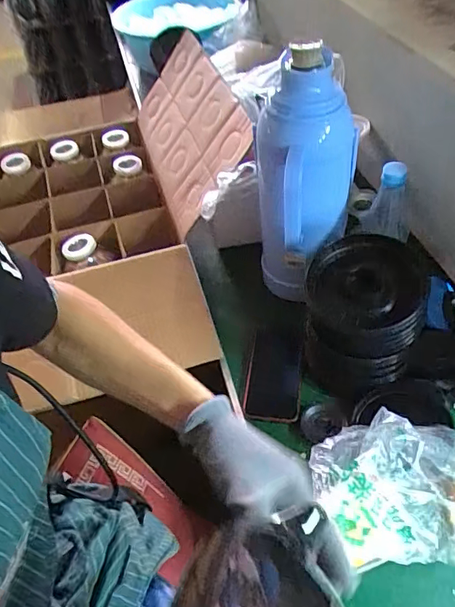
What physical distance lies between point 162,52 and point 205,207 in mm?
497

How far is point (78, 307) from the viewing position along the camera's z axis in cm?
46.2

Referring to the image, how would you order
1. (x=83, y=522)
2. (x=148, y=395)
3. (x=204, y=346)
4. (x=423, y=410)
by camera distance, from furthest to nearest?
(x=204, y=346)
(x=423, y=410)
(x=83, y=522)
(x=148, y=395)

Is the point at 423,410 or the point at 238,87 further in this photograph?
the point at 238,87

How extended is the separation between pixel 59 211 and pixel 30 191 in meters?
0.099

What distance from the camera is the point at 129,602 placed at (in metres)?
0.459

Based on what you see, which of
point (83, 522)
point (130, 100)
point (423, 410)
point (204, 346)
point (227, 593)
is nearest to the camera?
point (227, 593)

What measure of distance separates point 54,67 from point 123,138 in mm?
1616

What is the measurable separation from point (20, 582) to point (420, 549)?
1.252ft

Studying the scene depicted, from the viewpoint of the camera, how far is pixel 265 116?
60.5 centimetres

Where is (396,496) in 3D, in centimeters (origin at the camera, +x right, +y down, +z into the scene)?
(16.9, 19.2, 48.5)

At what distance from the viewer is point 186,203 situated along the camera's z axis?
0.838 metres

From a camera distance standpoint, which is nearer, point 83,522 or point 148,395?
point 148,395

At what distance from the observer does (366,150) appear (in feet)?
2.849

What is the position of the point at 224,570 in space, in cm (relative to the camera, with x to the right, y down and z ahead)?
(-0.2, 18.3, 33.3)

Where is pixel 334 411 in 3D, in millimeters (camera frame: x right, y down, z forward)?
(142, 142, 642)

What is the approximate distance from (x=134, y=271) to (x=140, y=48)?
2.568ft

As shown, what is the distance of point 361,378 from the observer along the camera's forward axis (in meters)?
0.644

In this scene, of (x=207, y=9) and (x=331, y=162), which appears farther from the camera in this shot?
(x=207, y=9)

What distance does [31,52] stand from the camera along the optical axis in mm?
2350

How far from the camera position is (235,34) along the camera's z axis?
4.075 ft

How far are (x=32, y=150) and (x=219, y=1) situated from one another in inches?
28.46

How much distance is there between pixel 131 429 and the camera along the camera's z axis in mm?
860
